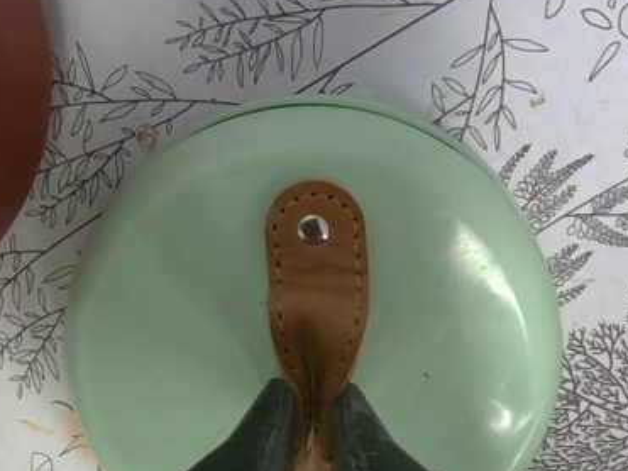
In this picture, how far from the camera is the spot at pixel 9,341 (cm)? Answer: 17.4 centimeters
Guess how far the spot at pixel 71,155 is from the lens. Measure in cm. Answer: 16.5 centimeters
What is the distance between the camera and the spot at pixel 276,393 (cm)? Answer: 13.2 centimeters
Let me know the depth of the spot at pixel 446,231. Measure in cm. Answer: 13.9 centimeters
